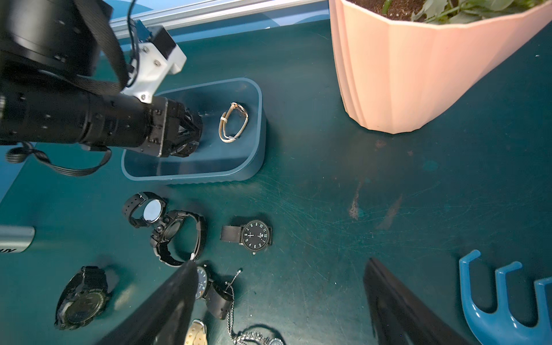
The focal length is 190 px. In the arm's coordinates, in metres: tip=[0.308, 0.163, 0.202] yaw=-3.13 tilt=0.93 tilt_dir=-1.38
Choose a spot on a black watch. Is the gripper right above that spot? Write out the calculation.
Black watch: pixel (85, 297)
Spot straight below the gripper: (308, 269)
Error right in the image: about -0.323 m
Error up in the image: about -0.039 m
Image right, in the arm's axes = (cos(yaw), sin(yaw)) = (cos(-3.13), sin(-3.13)) = (-1.000, -0.012)
Image up, in the arm's axes = (-sin(yaw), cos(yaw)) = (0.012, -1.000)
Move = error right * image right + error up * image up = -0.323 * (-1.000, -0.012) + (-0.039) * (0.012, -1.000) = (0.323, 0.043) m
Target = tip + move = (0.308, 0.163) + (0.323, 0.043) = (0.631, 0.206) m
Distance to move = sqrt(0.323^2 + 0.043^2) = 0.326 m
Lined up (within 0.02 m)? 0.326 >= 0.02, so no
